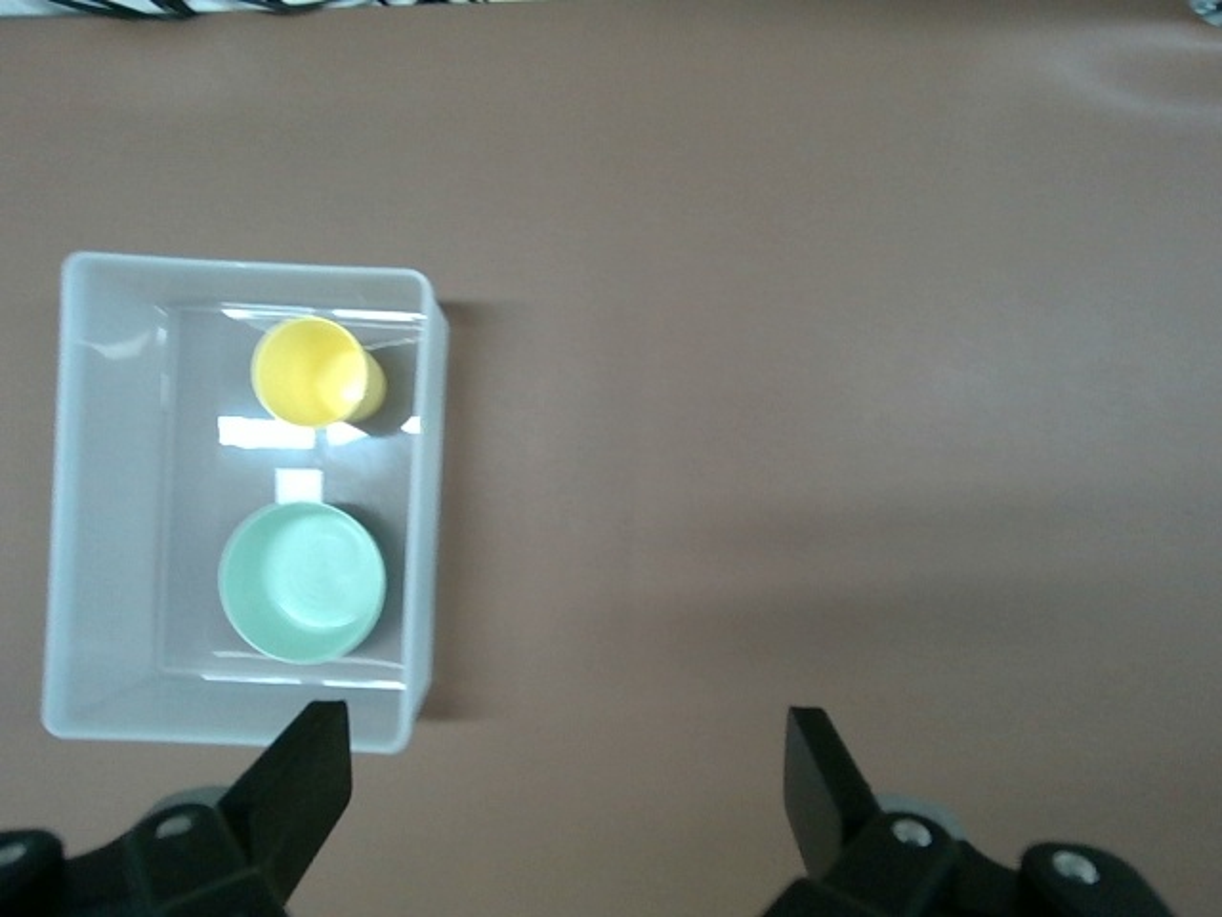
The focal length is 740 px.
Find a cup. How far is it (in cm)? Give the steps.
Location: (316, 371)
Edges: (251, 372), (382, 372)
Apparent size = 382 − 251 = 131 px
Physical size ≈ 9.1 cm
Depth = focal length × physical size / apparent size = 740 × 9.1 / 131 = 51.4 cm
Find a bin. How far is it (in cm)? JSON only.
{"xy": [115, 497], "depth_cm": 54.2}
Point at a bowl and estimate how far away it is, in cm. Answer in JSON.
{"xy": [302, 583], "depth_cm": 58.6}
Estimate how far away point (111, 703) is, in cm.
52.9
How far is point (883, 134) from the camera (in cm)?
59.6
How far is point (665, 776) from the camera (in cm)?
59.2
